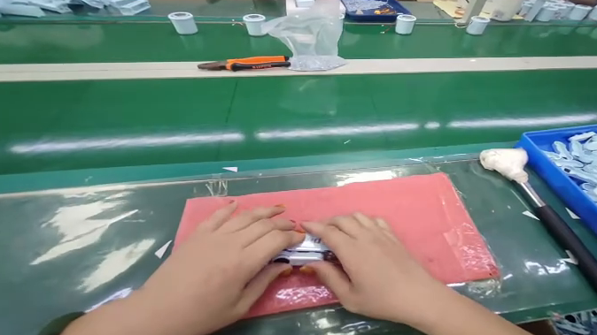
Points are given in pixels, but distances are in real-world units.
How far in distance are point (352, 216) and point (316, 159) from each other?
6.08 inches

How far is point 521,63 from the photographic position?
0.567 m

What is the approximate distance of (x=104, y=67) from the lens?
679 millimetres

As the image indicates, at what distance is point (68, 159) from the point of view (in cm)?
50.9

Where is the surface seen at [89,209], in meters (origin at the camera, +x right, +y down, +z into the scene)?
(-0.255, 0.064, 0.437)

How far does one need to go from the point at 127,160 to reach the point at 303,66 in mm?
407

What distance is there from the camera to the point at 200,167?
0.465 meters

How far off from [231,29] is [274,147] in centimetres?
59.6

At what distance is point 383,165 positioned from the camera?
0.428 meters

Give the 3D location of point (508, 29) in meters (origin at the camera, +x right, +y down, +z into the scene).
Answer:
(0.792, -0.687, 0.831)

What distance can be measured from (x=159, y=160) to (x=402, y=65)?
0.570m

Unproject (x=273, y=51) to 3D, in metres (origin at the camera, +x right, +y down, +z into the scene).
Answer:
(-0.077, -0.472, 0.833)

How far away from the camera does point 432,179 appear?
391mm

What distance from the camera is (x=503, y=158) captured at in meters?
0.369

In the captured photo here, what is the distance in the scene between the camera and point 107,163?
1.617ft

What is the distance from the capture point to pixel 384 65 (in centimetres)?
63.3

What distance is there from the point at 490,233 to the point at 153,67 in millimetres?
765
